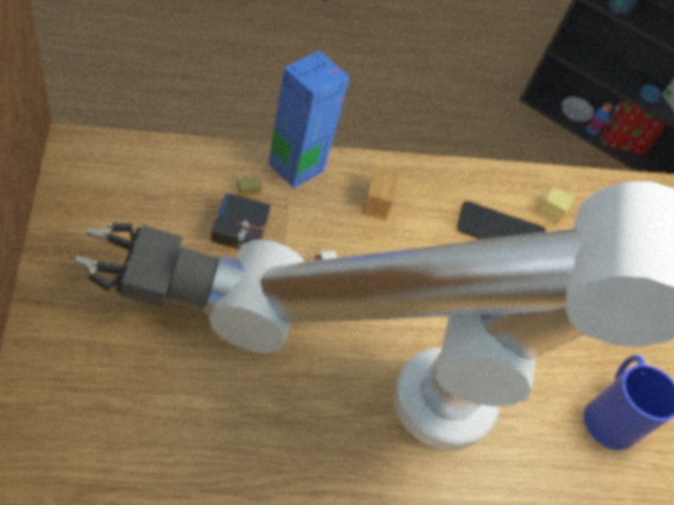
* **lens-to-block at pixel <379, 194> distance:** 1.16 m
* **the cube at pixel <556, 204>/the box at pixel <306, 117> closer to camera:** the box
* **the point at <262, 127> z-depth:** 2.50 m
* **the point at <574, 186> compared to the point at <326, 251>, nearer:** the point at <326, 251>
